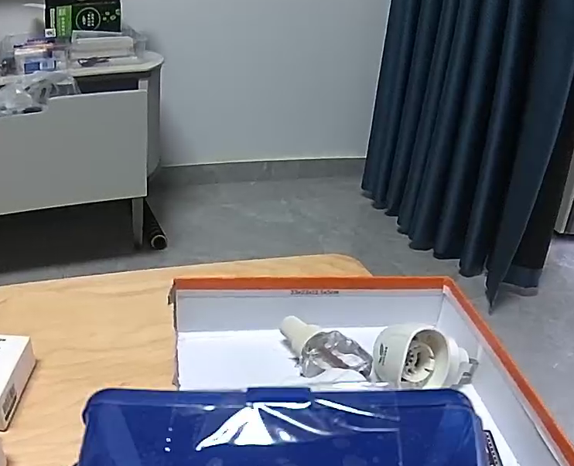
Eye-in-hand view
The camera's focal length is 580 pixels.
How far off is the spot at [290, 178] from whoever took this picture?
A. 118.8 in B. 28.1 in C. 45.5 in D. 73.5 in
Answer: D
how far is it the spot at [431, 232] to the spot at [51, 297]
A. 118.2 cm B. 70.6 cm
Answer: A
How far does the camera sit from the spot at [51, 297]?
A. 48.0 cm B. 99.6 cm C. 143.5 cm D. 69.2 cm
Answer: A
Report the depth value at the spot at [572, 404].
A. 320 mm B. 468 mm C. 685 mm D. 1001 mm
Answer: D
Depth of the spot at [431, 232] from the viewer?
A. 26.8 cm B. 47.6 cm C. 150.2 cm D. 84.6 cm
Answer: C
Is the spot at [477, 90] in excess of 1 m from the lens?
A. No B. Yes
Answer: B
